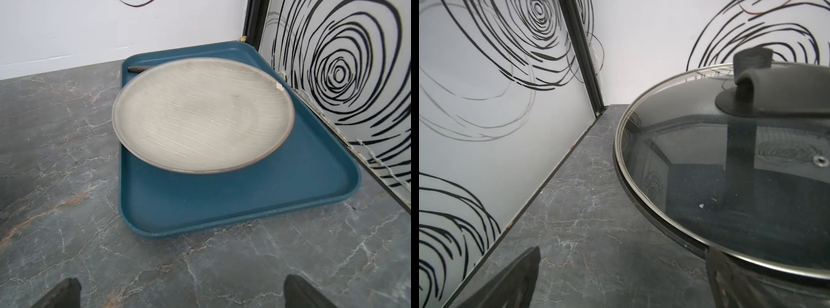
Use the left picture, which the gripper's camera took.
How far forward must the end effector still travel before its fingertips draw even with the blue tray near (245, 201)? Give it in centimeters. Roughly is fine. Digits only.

10

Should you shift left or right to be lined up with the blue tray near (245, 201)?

right

